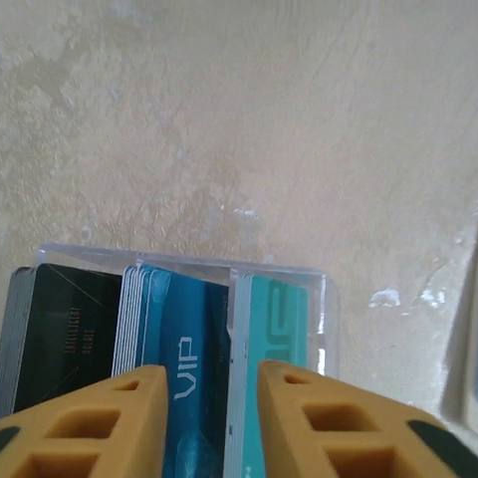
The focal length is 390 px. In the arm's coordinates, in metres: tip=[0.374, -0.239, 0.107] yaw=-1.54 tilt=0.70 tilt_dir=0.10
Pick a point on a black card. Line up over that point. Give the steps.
Black card: at (68, 348)
Where the gripper would land: (215, 363)
Offset right in the image ≈ -0.046 m
Offset up in the image ≈ 0.005 m
Image right, in the arm's axes = (cos(yaw), sin(yaw)) = (cos(-1.54), sin(-1.54)) = (0.031, -1.000)
Image up, in the arm's axes = (-sin(yaw), cos(yaw)) = (1.000, 0.031)
Move = offset right × image right + offset up × image up = -0.046 × (0.031, -1.000) + 0.005 × (1.000, 0.031) = (0.004, 0.046) m
New position = tip + move = (0.374, -0.239) + (0.004, 0.046) = (0.378, -0.193) m
Distance to move = √(0.004² + 0.046²) = 0.046 m
Lined up already (within 0.02 m)? 0.046 ≥ 0.02, so no
